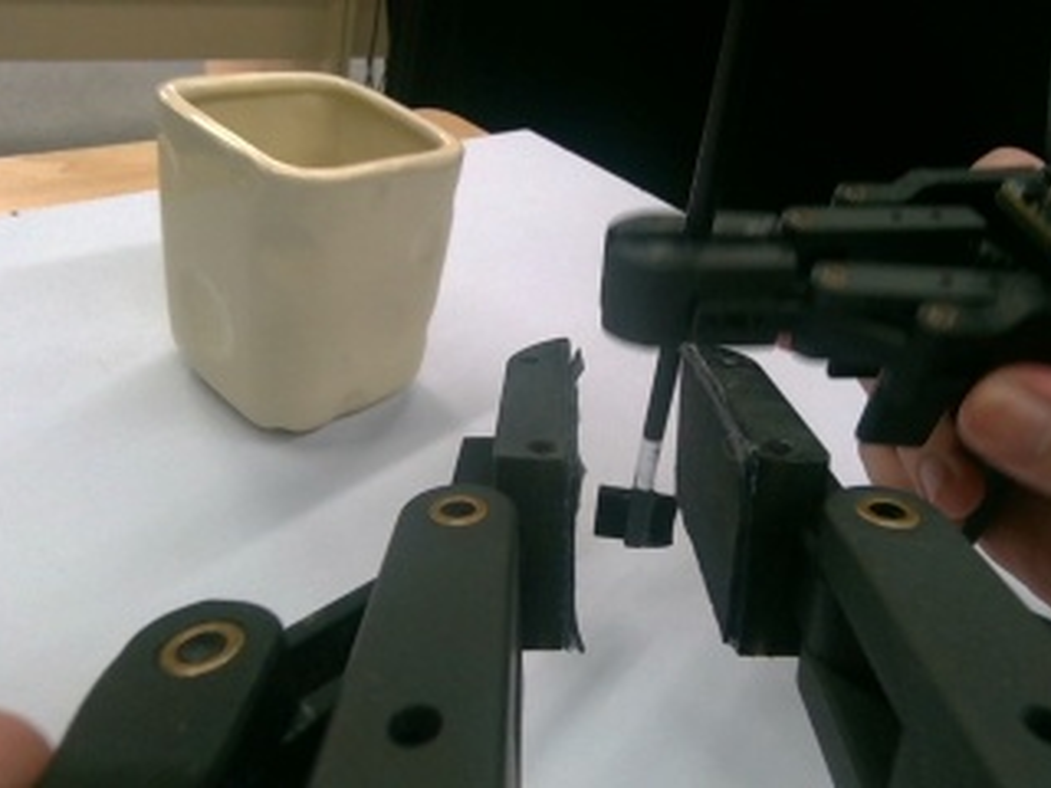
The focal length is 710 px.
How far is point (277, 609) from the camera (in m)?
0.22
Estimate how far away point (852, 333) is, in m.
0.16
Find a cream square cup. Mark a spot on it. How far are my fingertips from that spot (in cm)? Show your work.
Where the fingertips would meet: at (619, 434), depth ≈ 11.2 cm
Cream square cup: at (316, 270), depth ≈ 22.3 cm
Ahead = object depth − fingertip depth = 22.3 − 11.2 = 11.1 cm
Right of the fingertips ≈ -8.5 cm
Down from the fingertips ≈ -4.5 cm
Straight-line distance = √(ahead² + right² + down²) = √(11.1² + (-8.5)² + (-4.5)²) = 14.7 cm
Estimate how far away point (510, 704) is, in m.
0.05
